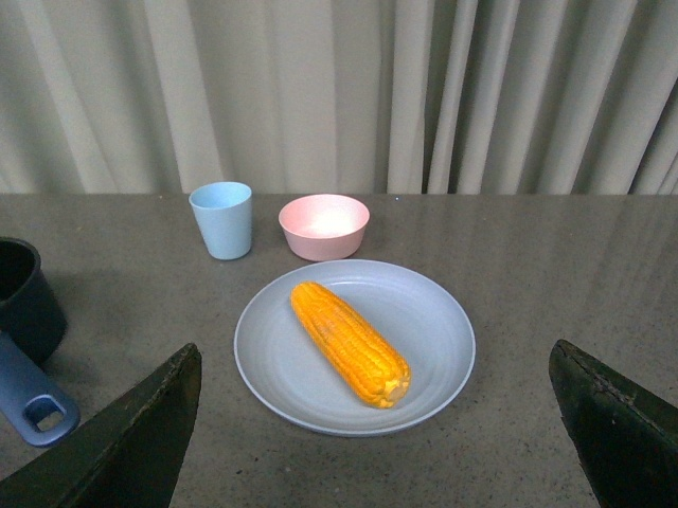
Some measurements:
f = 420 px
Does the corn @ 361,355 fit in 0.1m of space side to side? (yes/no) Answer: yes
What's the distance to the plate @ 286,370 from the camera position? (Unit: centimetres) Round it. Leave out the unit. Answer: 39
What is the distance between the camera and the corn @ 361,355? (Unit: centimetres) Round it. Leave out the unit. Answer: 35
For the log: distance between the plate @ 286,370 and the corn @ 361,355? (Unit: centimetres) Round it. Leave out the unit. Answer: 8
